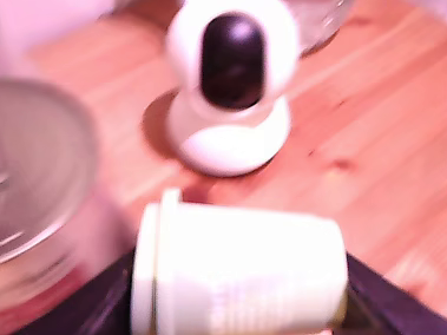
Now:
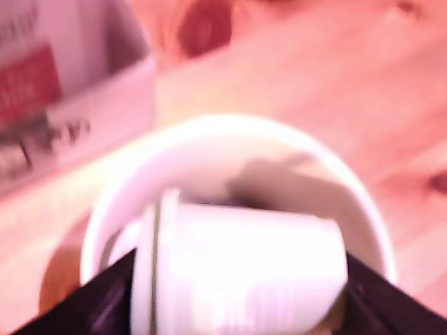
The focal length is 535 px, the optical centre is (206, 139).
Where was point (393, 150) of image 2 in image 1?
hidden
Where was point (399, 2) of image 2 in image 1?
[335, 163]
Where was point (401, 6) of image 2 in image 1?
[338, 165]
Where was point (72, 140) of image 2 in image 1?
hidden
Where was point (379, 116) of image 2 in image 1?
hidden
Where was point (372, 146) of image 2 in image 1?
hidden
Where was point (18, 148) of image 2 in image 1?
out of view
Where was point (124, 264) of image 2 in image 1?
on the gripper
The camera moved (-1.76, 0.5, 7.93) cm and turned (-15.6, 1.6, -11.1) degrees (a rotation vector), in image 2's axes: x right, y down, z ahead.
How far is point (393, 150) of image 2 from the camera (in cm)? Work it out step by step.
Match in image 1: hidden, so can't triangulate
Estimated depth ≈ 24.4 cm
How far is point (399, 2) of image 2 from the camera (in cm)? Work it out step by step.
Match in image 1: (335, 163)
Lens distortion: small
With the camera's turn undone = (335, 163) rotated by (15.6, -1.6, 11.1) degrees = (329, 40)
Shift in x = 329 - 399 = -70 px
Pixels from centre = 329 - 206 = 123 px
Depth = (focal length × move right - pixels from centre × move ahead) / shift = (535 × (-1.76) - 123 × 7.93) / (-70) = (-941.6 - 975.39) / (-70) = -1916.99 / (-70) = 27.4 cm
